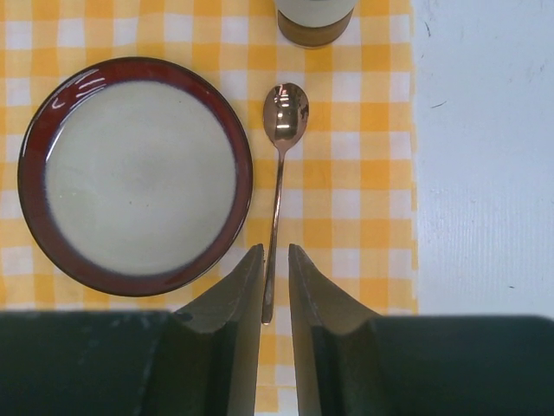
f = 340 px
Measured from the camera, point (244, 289) is 9.3 centimetres away.
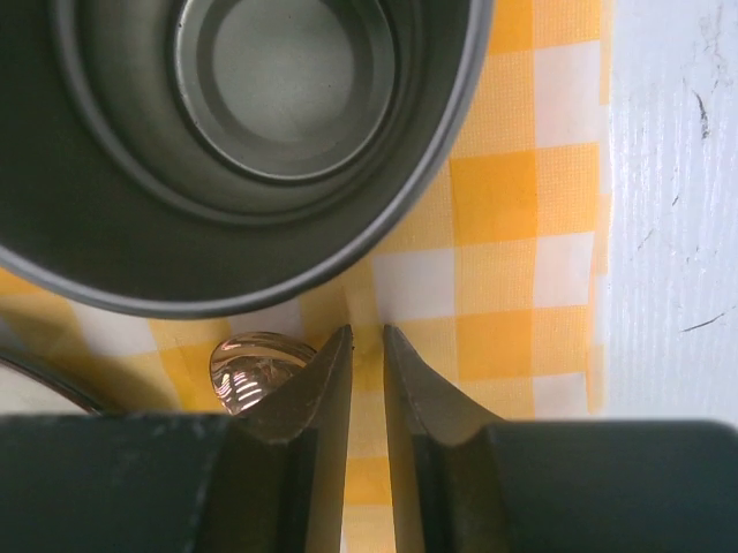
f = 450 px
Measured from the camera, point (581, 74) is 12.4 centimetres away.
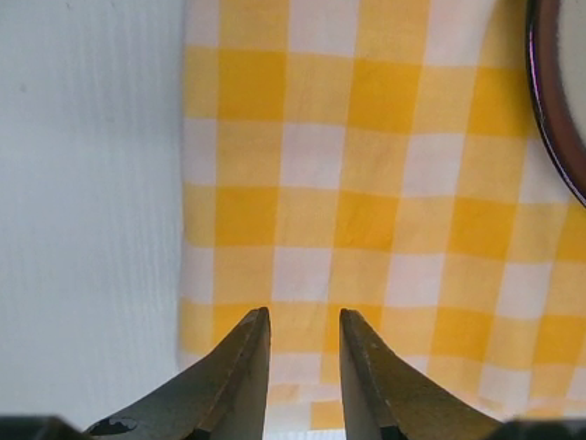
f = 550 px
Measured from the camera, point (173, 184) is 22.6 centimetres away.
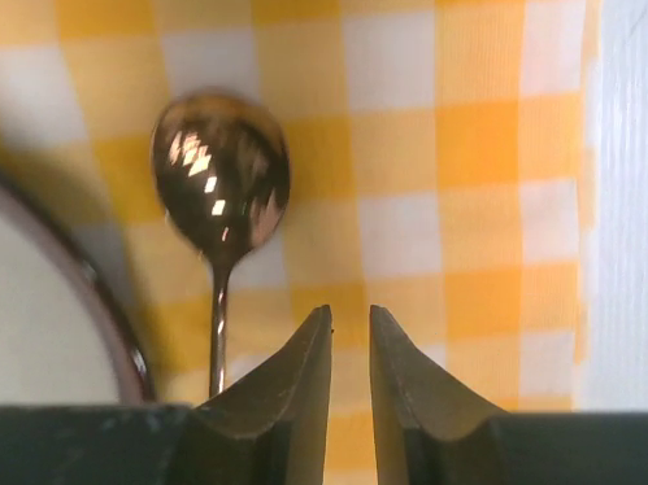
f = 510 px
Measured from the camera, point (577, 197) is 15.7 centimetres away.
